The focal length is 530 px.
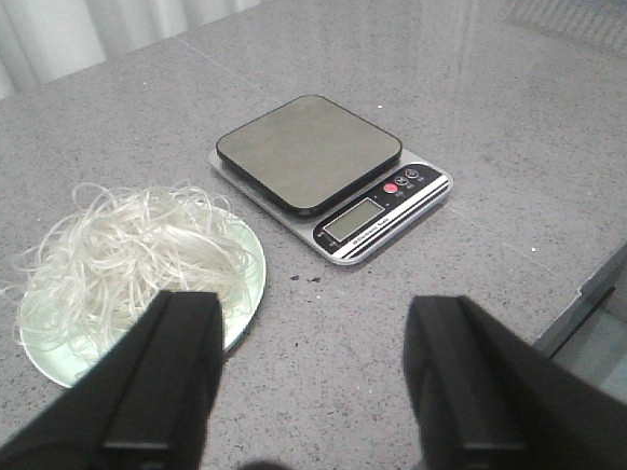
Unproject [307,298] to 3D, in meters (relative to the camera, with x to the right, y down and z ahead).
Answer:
(-0.005, 0.049, 0.417)

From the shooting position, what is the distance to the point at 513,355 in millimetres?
88

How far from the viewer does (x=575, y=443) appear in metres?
0.070

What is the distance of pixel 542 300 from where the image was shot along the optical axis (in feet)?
1.324

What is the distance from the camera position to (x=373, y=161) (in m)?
0.476

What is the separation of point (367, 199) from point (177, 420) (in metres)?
0.388

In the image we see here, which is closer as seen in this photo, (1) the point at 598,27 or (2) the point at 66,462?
(2) the point at 66,462

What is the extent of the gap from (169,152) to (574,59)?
19.80 inches

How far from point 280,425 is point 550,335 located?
8.15 inches

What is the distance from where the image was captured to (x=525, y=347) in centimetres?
9.0

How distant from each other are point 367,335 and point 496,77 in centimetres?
40.2

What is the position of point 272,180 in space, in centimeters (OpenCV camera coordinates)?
(-3.6, -4.8, 46.2)

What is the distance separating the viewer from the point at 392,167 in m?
0.487

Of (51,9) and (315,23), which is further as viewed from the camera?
(315,23)

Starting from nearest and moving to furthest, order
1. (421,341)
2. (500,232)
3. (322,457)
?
(421,341)
(322,457)
(500,232)

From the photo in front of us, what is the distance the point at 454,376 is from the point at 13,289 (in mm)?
442

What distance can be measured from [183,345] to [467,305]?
0.055m

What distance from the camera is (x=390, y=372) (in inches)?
14.55

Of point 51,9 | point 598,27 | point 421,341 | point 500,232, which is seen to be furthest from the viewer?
point 598,27

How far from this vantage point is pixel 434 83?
2.068 feet

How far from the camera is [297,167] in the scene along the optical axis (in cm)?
47.4

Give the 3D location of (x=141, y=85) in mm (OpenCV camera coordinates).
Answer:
(-218, -190, 667)

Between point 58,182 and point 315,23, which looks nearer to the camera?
point 58,182
